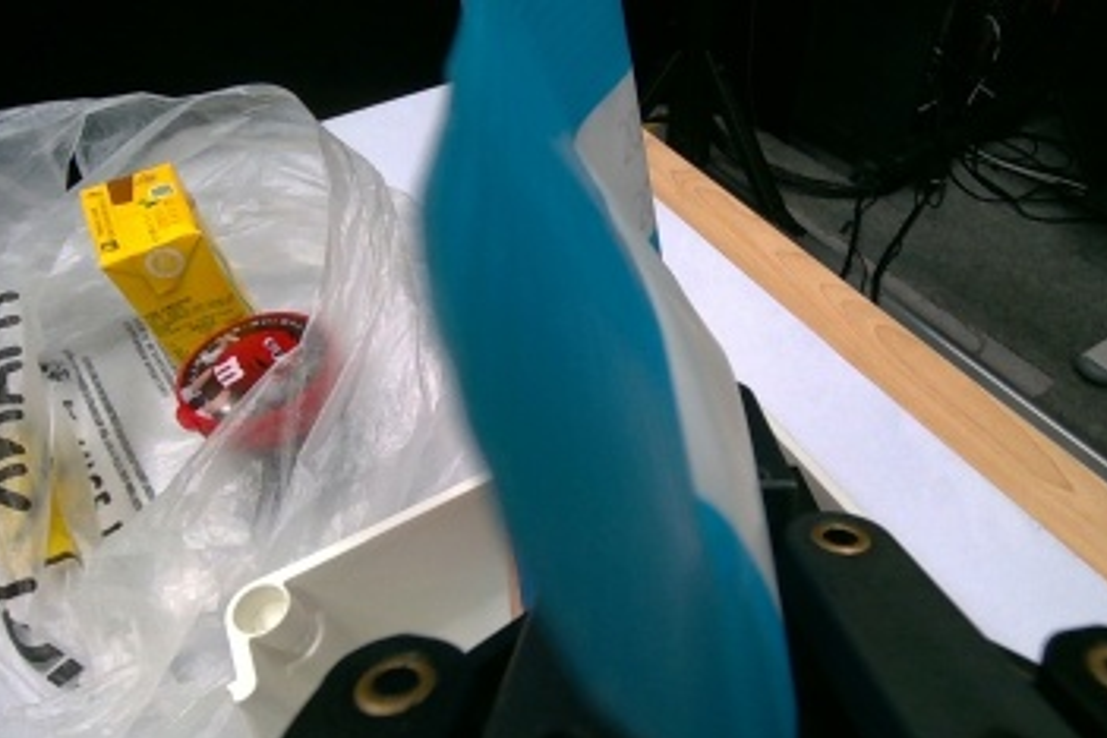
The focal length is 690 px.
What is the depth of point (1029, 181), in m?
1.640
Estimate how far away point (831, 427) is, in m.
0.356
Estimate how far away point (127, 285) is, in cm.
28.9
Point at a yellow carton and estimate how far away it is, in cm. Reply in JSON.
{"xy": [162, 260], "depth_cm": 29.0}
